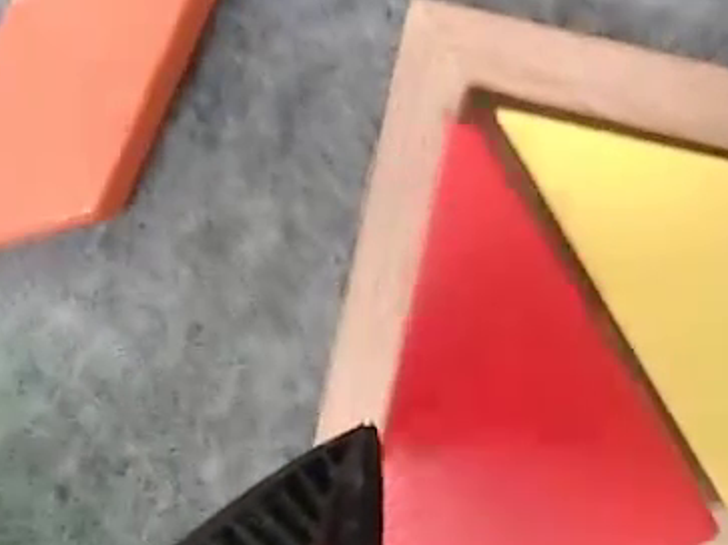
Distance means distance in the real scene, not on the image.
What distance separates the point at (510,505) from the point at (610,349)? A rough figure will do. Answer in a sentence.
distance from the point at (510,505) to the point at (610,349) is roughly 0.03 m

So how far is the point at (638,7) from the red triangle seen at (500,407)? A rough figure will do. Answer in a sentence.
The real-world distance between the point at (638,7) and the red triangle seen at (500,407) is approximately 0.06 m.

Depth reading at the red triangle seen at (500,407)? A rough figure will do. Answer in a sentence.
The distance between the lens and the red triangle seen at (500,407) is 0.13 m.

Please determine how far apart the point at (249,535) and the point at (684,437) are. A rough figure will do. Answer in a sentence.
The distance from the point at (249,535) to the point at (684,437) is 0.06 m.

Can you tell how far the point at (510,505) is from the camera? A rough figure will do. Answer in a sentence.
Measured from the camera, the point at (510,505) is 0.14 m away.

Which object, the point at (249,535) or the point at (638,7), has more distance to the camera? Answer in a sentence.
Looking at the point at (249,535) and the point at (638,7), the one further back is the point at (638,7).

The point at (610,349) is less than 0.21 m from camera, true? Answer yes or no.
yes

So how much further back is the point at (65,99) than the point at (684,437), then? A rough figure will do. Answer in a sentence.
The depth of the point at (65,99) minus the depth of the point at (684,437) comes out to 0.03 m.

